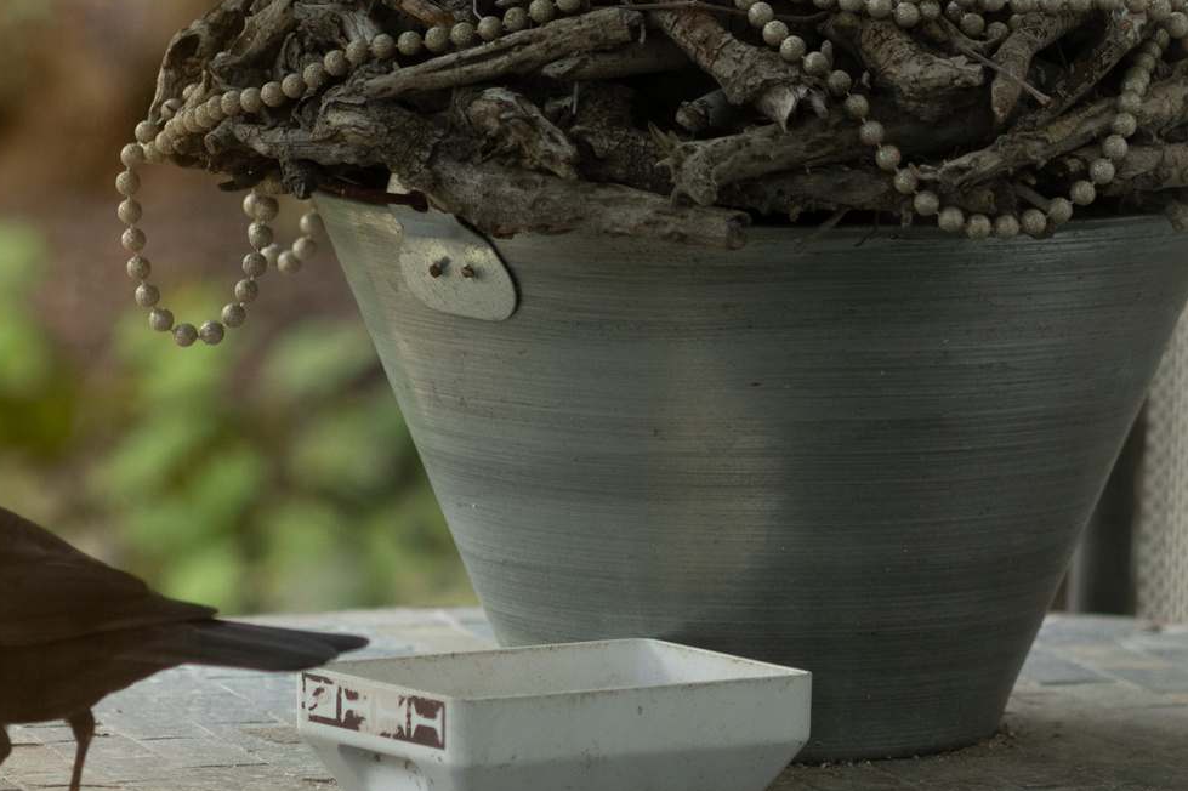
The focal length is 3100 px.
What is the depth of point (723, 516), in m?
1.25
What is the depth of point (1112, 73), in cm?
122.2
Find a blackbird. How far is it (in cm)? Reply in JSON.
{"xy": [10, 608], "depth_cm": 115.4}
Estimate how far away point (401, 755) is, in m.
1.18
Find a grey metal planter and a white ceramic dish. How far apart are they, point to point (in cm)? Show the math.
Grey metal planter: at (779, 443), depth ≈ 123.1 cm
White ceramic dish: at (557, 728), depth ≈ 116.8 cm
Difference across the image ≈ 14.2 cm
Depth difference = 123.1 − 116.8 = 6.3 cm
Distance = √(difference across the image² + depth difference²) = √(14.2² + 6.3²) = 15.5 cm
